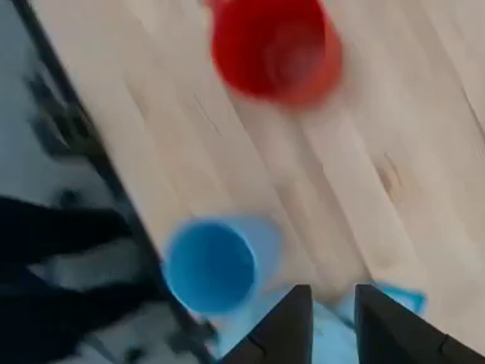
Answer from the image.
Turn the image upside down: which of the red cup seen at [275, 49] or the light blue cup seen at [222, 248] would now appear higher?
The light blue cup
Measuring distance in pixels from the image's bottom edge, which of the red cup seen at [275, 49] or the light blue cup seen at [222, 248] is closer?
The light blue cup
